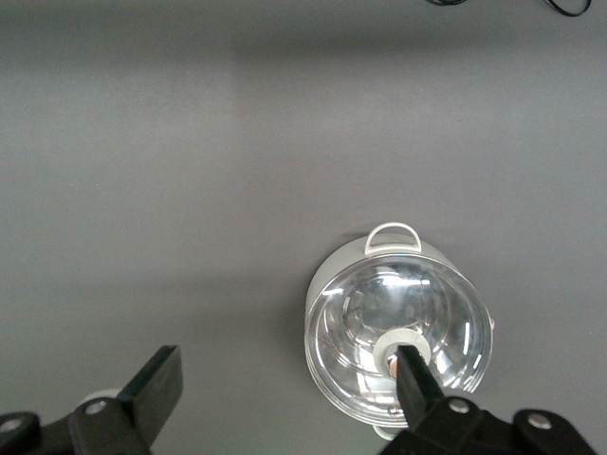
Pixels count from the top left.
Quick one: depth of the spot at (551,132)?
21.5in.
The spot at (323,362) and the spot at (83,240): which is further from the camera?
The spot at (83,240).
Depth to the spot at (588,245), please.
22.5in.
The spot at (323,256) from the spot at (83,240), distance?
15.6in.
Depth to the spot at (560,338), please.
23.6in.
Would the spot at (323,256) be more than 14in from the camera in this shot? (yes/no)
Yes.
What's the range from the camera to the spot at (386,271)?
21.4in.
